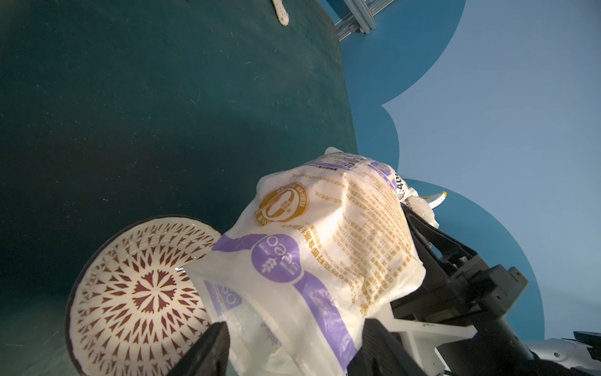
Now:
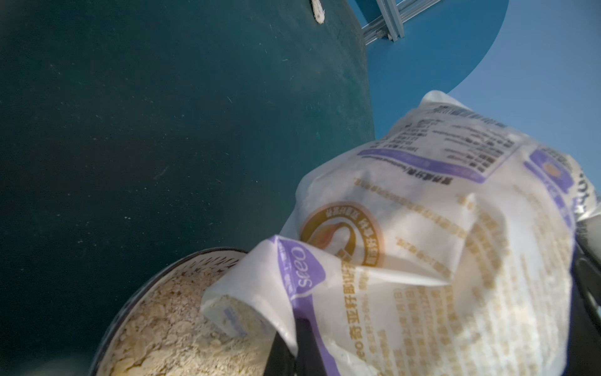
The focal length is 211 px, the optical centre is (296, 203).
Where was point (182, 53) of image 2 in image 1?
[145, 66]
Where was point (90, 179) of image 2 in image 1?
[73, 170]
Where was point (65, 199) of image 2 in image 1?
[54, 185]
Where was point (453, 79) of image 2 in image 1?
[422, 66]
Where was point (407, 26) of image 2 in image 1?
[377, 18]
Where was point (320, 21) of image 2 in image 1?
[285, 23]
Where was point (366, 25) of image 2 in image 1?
[339, 21]
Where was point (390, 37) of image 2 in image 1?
[362, 30]
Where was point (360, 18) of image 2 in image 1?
[332, 15]
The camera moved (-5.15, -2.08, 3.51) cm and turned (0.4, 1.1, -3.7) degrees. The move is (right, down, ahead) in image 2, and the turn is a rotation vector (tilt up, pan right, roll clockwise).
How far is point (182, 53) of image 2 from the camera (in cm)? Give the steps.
Match in image 1: (145, 66)
Lens distortion: small, but non-square pixels can throw off triangulation
Estimated depth ≈ 17.3 cm
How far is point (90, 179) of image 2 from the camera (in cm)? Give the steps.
Match in image 1: (73, 170)
Lens distortion: small
Corrected for the turn = (73, 170) rotated by (-0.4, -1.1, 3.7) degrees = (67, 156)
Shift in x = 67 - 90 = -23 px
Pixels from centre = 67 - 296 = -229 px
Depth = (focal length · move right - pixels from centre · move ahead) / shift = (211 · (-5.15) - (-229) · 3.51) / (-23) = (-1086.65 - (-803.79)) / (-23) = -282.86 / (-23) = 12.3 cm
